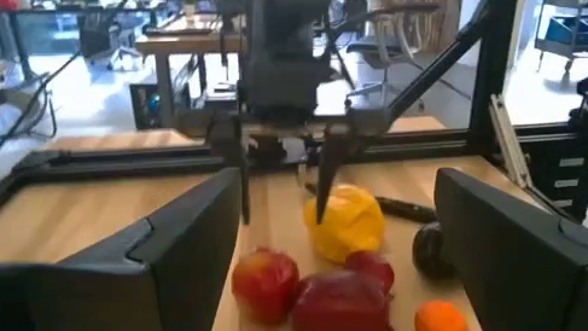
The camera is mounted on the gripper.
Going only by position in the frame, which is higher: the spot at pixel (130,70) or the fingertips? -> the spot at pixel (130,70)
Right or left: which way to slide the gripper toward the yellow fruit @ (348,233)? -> right
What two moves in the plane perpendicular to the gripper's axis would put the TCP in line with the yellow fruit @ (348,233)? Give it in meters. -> 0.03 right, then 0.19 down
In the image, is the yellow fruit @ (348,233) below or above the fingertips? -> below
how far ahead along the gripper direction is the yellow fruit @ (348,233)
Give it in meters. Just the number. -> 0.24
